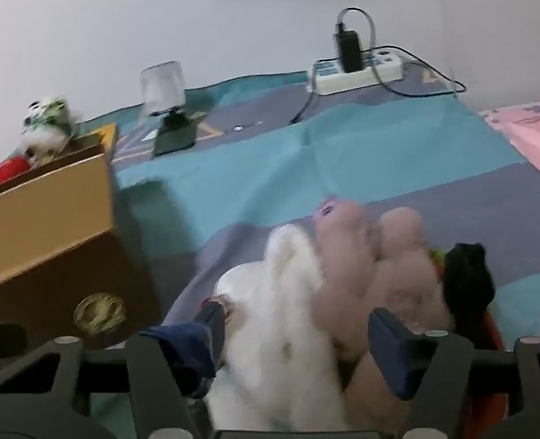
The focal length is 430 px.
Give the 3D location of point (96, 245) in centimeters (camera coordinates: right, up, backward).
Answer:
(-13.0, -2.0, -30.8)

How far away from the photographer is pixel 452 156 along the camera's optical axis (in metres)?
0.509

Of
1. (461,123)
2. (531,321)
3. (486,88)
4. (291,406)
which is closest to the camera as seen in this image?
(291,406)

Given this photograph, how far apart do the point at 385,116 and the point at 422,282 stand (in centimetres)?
40.2

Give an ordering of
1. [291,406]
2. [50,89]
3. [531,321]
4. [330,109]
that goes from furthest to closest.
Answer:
[50,89], [330,109], [531,321], [291,406]

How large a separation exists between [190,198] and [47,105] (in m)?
0.409

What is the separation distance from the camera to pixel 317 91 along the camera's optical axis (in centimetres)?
71.1

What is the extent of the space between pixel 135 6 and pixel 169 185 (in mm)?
348

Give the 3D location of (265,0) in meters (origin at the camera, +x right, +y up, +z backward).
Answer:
(-0.013, 0.382, -0.695)

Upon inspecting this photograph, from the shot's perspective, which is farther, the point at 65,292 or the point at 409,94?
the point at 409,94

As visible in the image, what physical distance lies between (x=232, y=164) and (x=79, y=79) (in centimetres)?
38.7

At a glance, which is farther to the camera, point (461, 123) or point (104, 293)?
point (461, 123)

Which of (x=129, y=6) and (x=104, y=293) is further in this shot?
(x=129, y=6)

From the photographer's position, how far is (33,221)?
44.2 centimetres

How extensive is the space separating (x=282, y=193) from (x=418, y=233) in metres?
0.231

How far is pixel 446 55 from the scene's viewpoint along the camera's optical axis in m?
0.789

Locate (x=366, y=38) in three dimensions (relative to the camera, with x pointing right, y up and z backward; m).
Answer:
(0.177, 0.341, -0.754)

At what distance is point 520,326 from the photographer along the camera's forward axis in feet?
0.992

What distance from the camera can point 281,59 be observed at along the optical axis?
765 millimetres

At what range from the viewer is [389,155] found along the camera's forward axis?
531 mm

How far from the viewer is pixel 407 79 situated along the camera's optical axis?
703 millimetres

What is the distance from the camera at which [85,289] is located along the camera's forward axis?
32.1cm

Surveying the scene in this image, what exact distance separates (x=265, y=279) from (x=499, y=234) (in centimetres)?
25.4
